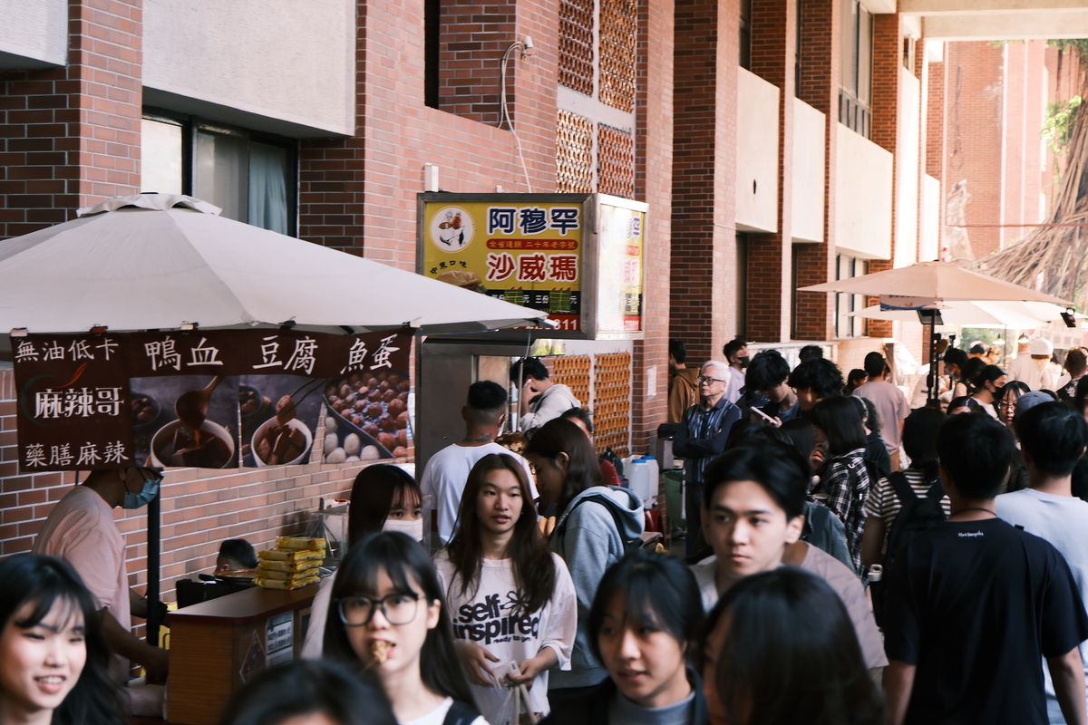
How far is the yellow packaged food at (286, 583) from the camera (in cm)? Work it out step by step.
Opposite edges: (253, 581), (320, 579)
Real size ≈ 21.2 cm
Size in pixels = √((320 − 253)² + (581 − 579)²) = 67 px
Focal length ≈ 2110 px
Depth = focal length × real size ÷ size in pixels = 2110 × 21.2 ÷ 67 = 667.6 cm
